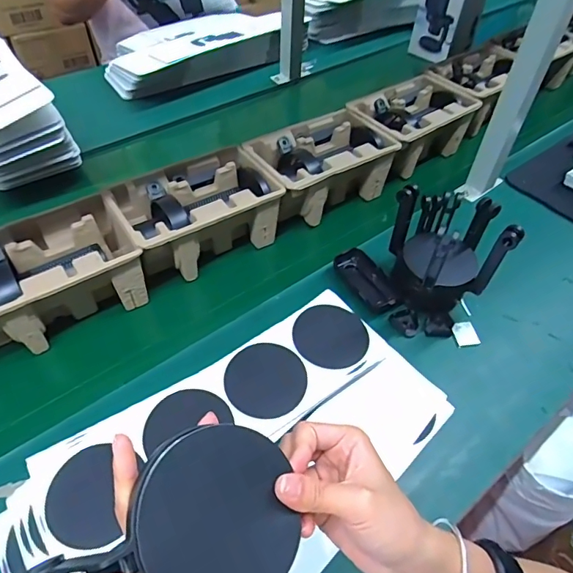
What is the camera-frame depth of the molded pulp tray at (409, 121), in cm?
83.6
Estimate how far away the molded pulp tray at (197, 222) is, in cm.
66.0
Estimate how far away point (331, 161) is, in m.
0.696
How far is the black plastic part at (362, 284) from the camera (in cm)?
64.0
